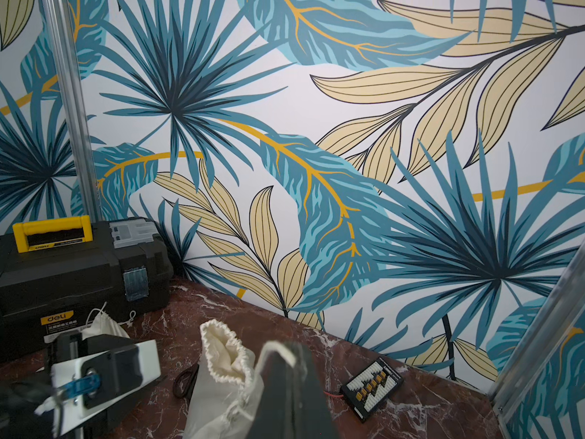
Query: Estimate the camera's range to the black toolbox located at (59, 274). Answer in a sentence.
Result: The distance between the lens and the black toolbox located at (59, 274) is 0.49 m.
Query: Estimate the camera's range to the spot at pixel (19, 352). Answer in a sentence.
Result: The distance between the lens and the spot at pixel (19, 352) is 0.50 m.
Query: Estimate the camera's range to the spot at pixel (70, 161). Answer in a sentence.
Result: The distance between the lens and the spot at pixel (70, 161) is 0.71 m.
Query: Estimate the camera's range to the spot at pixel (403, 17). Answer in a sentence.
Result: The distance between the lens and the spot at pixel (403, 17) is 0.44 m.
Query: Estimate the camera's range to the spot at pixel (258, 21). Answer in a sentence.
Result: The distance between the lens and the spot at pixel (258, 21) is 0.50 m.
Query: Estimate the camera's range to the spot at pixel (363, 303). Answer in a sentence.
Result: The distance between the lens and the spot at pixel (363, 303) is 0.64 m.
